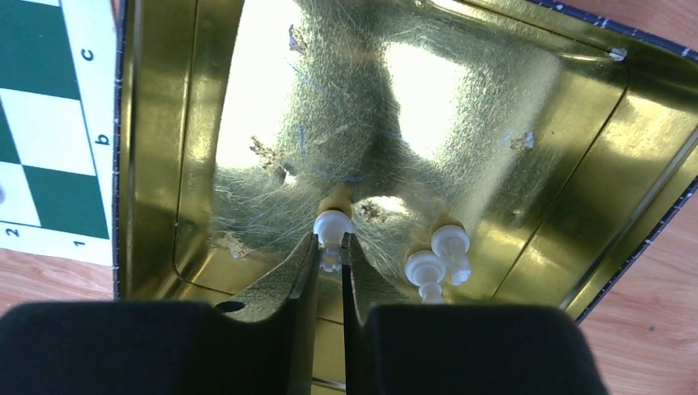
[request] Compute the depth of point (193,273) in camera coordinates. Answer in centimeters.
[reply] The camera is 19.1 cm from point (193,273).
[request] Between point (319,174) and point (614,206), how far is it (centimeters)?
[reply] It comes to 11.6 cm.
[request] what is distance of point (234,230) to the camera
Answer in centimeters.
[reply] 17.8 cm, roughly.
